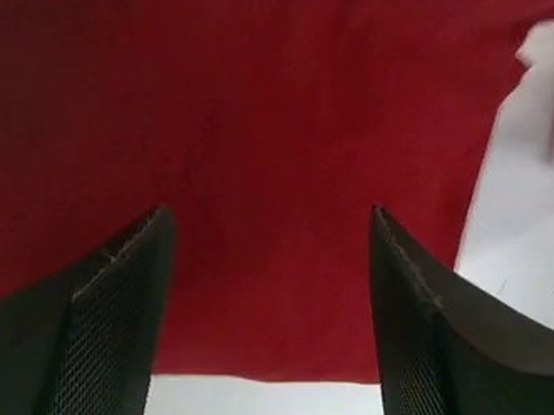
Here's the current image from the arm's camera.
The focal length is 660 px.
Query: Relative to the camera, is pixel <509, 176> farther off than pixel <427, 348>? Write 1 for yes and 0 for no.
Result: 1
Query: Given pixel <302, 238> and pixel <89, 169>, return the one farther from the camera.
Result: pixel <302, 238>
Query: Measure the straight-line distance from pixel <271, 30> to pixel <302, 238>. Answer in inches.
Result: 3.1
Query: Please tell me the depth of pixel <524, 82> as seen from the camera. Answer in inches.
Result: 14.2
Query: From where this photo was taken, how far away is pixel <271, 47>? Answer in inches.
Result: 8.6
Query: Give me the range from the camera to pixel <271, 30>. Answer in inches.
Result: 8.5
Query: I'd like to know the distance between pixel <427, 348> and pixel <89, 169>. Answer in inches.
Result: 5.4
